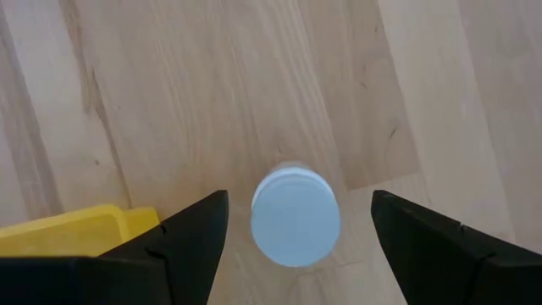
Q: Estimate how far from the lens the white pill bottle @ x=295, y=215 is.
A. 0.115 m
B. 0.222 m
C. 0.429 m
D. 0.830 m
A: A
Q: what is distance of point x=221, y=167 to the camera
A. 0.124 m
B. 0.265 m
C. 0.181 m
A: C
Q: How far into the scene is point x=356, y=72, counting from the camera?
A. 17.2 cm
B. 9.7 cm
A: A
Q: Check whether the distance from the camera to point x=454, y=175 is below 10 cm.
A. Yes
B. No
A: B
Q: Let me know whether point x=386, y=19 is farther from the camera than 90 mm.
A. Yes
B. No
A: A
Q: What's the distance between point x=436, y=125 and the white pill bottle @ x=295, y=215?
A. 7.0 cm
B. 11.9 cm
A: B
